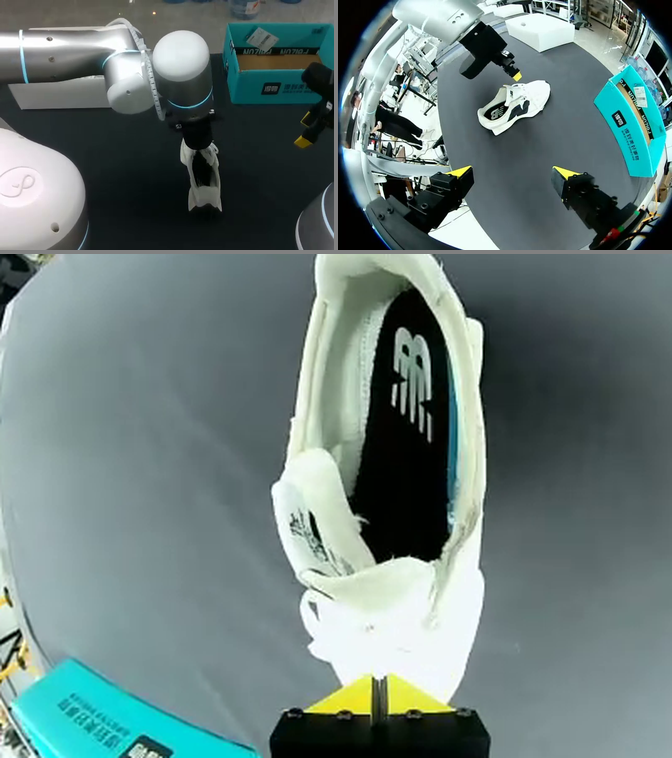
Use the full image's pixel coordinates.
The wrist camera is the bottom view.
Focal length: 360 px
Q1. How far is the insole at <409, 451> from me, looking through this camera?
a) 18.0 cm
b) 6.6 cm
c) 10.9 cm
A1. a)

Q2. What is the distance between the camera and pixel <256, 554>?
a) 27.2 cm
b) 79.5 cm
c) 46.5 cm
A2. a)

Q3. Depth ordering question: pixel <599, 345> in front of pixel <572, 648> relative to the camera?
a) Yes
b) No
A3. a)

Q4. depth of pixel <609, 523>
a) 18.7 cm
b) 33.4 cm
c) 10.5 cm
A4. a)

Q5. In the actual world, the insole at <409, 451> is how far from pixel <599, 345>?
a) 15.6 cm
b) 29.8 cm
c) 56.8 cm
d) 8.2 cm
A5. a)

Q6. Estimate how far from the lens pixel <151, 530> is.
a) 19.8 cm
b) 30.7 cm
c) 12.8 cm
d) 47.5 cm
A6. b)

